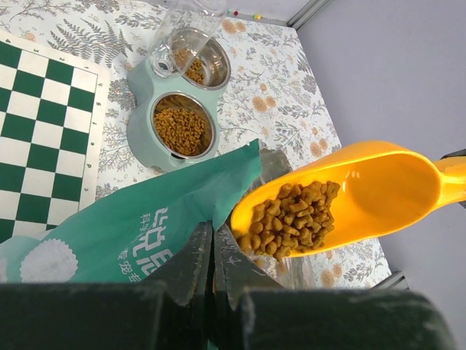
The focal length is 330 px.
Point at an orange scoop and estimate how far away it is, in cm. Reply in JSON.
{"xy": [399, 185], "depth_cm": 19.5}
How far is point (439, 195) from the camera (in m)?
0.186
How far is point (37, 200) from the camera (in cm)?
43.9
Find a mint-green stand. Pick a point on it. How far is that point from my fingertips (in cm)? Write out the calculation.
Where the fingertips would meet: at (212, 228), depth ~ 14.9 cm
Mint-green stand: at (149, 86), depth ~ 54.2 cm
Forward = object depth - fingertip depth = 54.2 - 14.9 = 39.3 cm
Right of the fingertips ~ -11.0 cm
Down from the fingertips ~ -18.5 cm
Total distance = sqrt(forward**2 + right**2 + down**2) = sqrt(39.3**2 + (-11.0)**2 + (-18.5)**2) = 44.8 cm
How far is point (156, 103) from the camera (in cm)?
52.7
